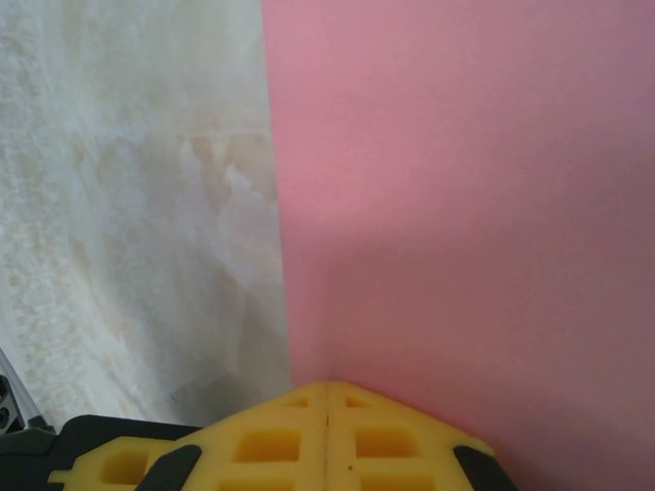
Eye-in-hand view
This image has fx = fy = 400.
Comparing how far the spot at column 286, row 261 and the spot at column 17, row 135 are from the camera, the farther is the spot at column 17, row 135.
The straight-line distance between the spot at column 286, row 261 and the spot at column 73, row 469 is 70 millimeters.
Of the spot at column 73, row 469 and the spot at column 437, row 235, the lower depth value goes to the spot at column 437, row 235.
The direct distance between the spot at column 234, row 432 and the spot at column 248, row 353 works out to 45 millimeters.
The camera is separated from the spot at column 234, row 432 by 68 millimeters.
Going straight from the spot at column 17, row 135 to the spot at column 437, row 235 covers 252 millimeters.
